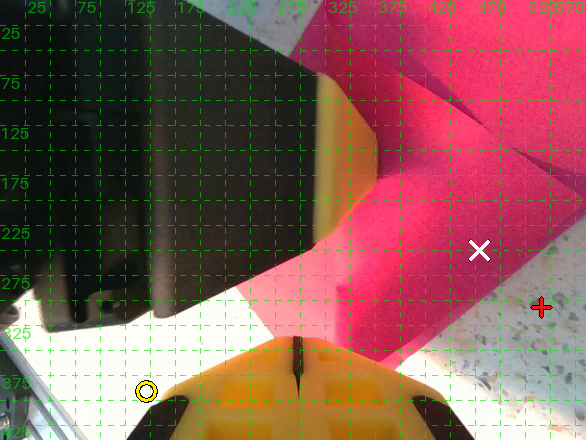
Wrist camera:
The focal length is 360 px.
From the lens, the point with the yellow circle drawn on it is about 18.8 cm away.
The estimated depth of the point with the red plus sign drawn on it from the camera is 9.0 cm.
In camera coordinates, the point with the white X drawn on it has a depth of 9.6 cm.
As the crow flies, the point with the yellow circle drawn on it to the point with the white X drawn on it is 17.8 cm.
